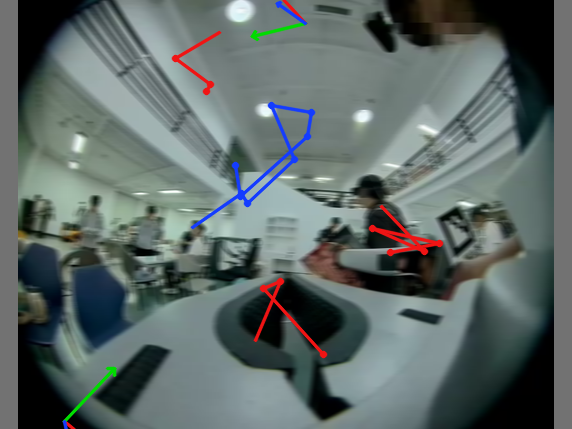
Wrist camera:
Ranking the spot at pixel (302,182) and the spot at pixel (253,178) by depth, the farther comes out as the spot at pixel (302,182).
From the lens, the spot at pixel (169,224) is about 6.21 metres away.
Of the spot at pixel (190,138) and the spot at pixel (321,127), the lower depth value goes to the spot at pixel (190,138).
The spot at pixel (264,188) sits 5.02 metres from the camera.
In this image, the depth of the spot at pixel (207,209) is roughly 7.01 metres.
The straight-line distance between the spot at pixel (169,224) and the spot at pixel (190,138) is 6.70 metres.
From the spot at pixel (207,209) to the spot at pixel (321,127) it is 7.68 metres.
